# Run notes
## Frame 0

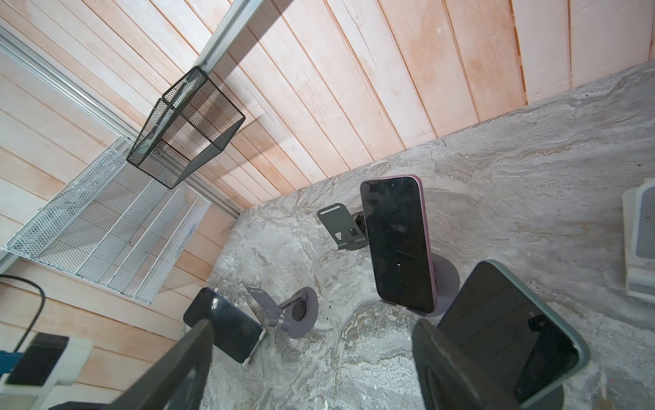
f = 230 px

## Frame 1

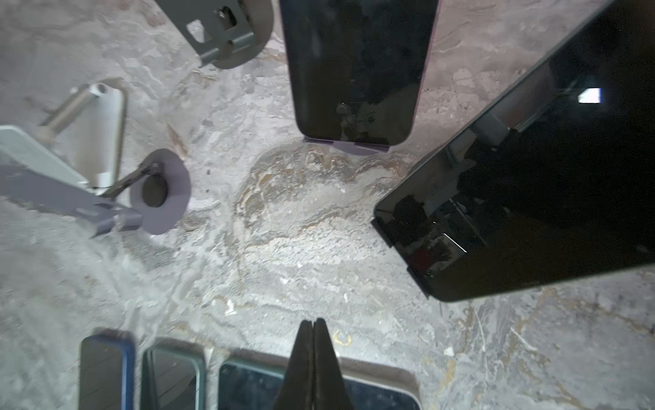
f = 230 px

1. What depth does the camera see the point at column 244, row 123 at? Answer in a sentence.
The point at column 244, row 123 sits 0.224m from the camera.
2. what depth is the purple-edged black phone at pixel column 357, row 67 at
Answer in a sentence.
The distance between the lens and the purple-edged black phone at pixel column 357, row 67 is 0.115m.
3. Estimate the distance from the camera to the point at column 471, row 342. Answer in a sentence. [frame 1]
Looking through the camera, the point at column 471, row 342 is about 0.156m away.
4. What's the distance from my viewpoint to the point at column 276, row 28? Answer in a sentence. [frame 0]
Along the camera's viewing axis, the point at column 276, row 28 is 0.415m out.
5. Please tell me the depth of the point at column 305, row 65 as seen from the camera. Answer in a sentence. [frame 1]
The distance between the lens and the point at column 305, row 65 is 0.122m.
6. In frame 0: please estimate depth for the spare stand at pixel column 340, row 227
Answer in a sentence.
The z-distance from the camera to the spare stand at pixel column 340, row 227 is 0.404m.
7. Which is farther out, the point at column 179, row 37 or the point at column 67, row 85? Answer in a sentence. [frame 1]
Of the point at column 179, row 37 and the point at column 67, row 85, the one farther from the camera is the point at column 67, row 85.
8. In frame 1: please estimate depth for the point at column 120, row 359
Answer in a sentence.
In camera coordinates, the point at column 120, row 359 has a depth of 0.234m.
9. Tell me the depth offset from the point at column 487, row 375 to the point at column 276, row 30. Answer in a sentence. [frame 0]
Measured from the camera, the point at column 276, row 30 sits behind the point at column 487, row 375 by 0.241m.
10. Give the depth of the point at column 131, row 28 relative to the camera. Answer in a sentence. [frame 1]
Along the camera's viewing axis, the point at column 131, row 28 is 0.286m out.
